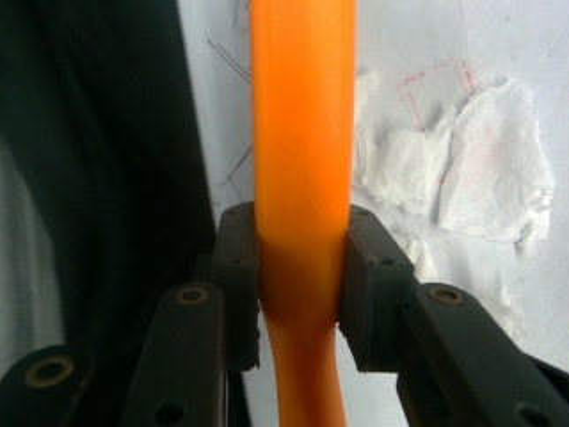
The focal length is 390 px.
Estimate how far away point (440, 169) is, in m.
0.15
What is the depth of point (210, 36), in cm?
15.5
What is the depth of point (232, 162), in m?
0.16
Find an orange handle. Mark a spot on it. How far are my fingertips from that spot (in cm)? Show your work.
Where the fingertips would meet: pixel (291, 235), depth ≈ 11.2 cm
Orange handle: pixel (301, 29), depth ≈ 7.6 cm
Ahead = object depth - fingertip depth = 7.6 - 11.2 = -3.6 cm
Right of the fingertips ≈ -0.1 cm
Down from the fingertips ≈ -4.3 cm
Total distance = √(ahead² + right² + down²) = √((-3.6)² + (-0.1)² + (-4.3)²) = 5.6 cm
